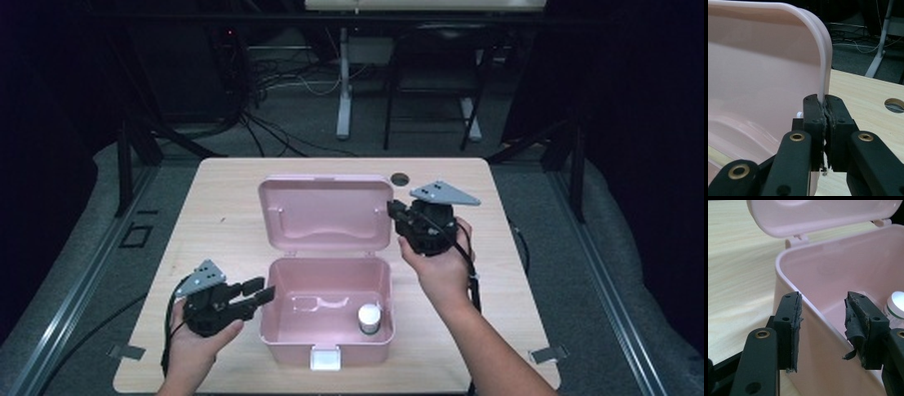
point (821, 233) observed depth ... 17.7 inches.
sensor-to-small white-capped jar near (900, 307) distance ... 9.3 inches.
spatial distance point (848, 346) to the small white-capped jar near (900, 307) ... 7.3 inches.
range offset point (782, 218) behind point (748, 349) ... 3.7 inches.
